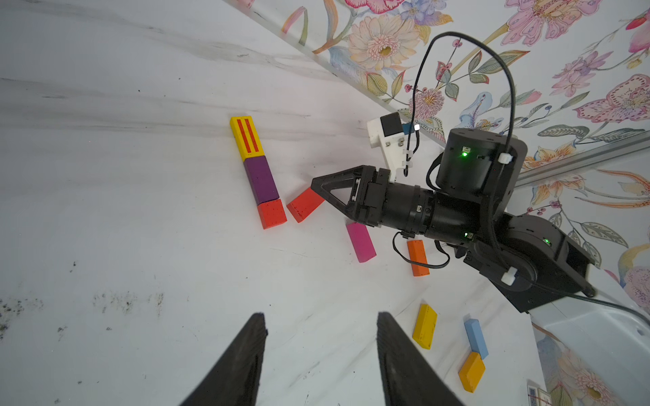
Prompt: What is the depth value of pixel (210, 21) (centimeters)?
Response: roughly 34.7 cm

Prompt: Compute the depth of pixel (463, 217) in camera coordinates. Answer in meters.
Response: roughly 0.245 m

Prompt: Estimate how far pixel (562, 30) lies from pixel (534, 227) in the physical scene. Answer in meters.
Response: roughly 0.430 m

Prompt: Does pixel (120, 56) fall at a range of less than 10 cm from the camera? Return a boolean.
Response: false

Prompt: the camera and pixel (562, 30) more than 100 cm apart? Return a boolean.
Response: false

